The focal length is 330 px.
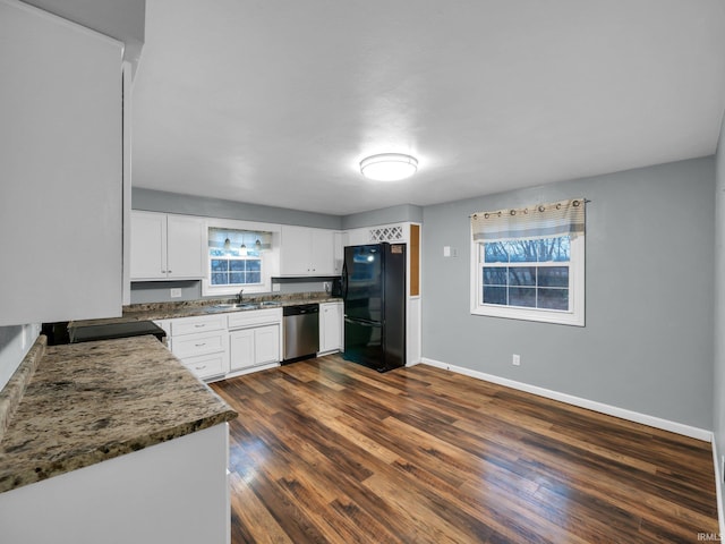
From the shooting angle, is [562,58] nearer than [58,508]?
No

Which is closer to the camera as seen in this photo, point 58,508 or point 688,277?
point 58,508

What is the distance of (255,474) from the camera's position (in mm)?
2189

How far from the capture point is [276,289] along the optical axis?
504 centimetres

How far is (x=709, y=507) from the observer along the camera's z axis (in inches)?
74.8

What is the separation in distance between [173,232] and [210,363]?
63.5 inches

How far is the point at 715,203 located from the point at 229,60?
350 centimetres

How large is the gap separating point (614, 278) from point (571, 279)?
36 cm

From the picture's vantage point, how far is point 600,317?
10.2 feet

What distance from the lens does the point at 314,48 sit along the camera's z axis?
1.34 meters

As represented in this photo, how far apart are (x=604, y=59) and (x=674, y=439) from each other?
297 cm

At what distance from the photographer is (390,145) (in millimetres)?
2352

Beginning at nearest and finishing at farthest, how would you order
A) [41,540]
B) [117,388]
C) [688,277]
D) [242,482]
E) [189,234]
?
1. [41,540]
2. [117,388]
3. [242,482]
4. [688,277]
5. [189,234]

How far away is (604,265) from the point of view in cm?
308

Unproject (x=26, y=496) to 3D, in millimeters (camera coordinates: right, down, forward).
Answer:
(-778, 521, 756)

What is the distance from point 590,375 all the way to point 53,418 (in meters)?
3.86

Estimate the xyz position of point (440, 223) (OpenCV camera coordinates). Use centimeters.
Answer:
(106, -66, 445)

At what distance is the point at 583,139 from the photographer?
2.27 m

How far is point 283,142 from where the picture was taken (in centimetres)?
233

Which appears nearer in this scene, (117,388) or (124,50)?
(124,50)

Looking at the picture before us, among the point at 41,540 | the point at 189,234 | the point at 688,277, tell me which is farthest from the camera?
the point at 189,234

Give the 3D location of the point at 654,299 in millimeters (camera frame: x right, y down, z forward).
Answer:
(2529, 241, 2832)

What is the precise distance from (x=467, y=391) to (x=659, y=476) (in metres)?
1.66
